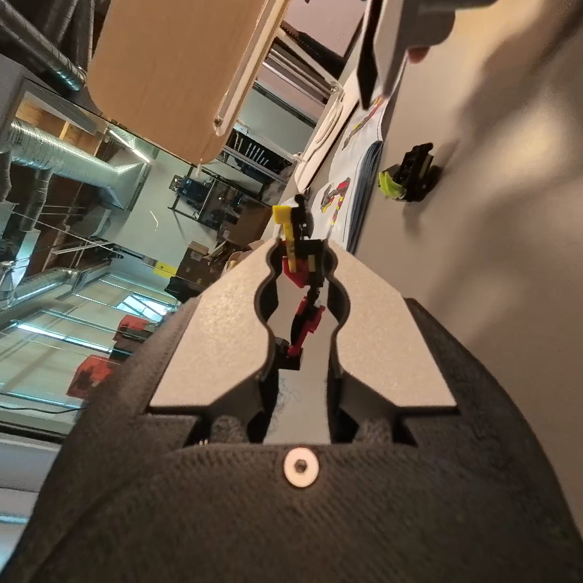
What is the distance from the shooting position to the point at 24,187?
11.642 feet

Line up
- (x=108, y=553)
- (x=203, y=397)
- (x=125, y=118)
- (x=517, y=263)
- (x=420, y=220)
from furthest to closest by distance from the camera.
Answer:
(x=125, y=118) → (x=420, y=220) → (x=517, y=263) → (x=203, y=397) → (x=108, y=553)

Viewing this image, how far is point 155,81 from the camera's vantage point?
1.434ft

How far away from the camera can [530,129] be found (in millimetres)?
128

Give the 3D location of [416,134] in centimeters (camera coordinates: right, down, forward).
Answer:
(10.2, -12.8, 22.1)

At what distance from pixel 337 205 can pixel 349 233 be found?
56mm

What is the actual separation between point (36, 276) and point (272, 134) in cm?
434.5

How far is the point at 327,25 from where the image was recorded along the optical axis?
3960 millimetres

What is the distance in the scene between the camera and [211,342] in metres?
0.081

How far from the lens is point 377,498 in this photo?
0.048 meters

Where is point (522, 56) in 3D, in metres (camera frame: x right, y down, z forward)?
(0.132, -0.135, 0.149)

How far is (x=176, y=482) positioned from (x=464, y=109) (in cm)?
24.0

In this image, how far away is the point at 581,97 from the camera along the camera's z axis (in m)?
0.111

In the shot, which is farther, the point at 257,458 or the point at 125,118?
the point at 125,118

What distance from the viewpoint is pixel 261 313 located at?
0.323 ft

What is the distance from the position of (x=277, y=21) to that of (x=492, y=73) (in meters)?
0.376

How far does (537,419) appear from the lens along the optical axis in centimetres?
9.0

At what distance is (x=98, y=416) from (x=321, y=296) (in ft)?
0.683

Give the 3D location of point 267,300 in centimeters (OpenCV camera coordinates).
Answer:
(-0.8, 0.3, 10.2)

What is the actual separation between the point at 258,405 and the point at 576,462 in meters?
0.089

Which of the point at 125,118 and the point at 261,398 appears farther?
the point at 125,118

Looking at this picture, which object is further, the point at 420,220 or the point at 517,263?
the point at 420,220

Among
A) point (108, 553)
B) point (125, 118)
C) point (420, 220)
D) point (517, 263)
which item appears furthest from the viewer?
point (125, 118)
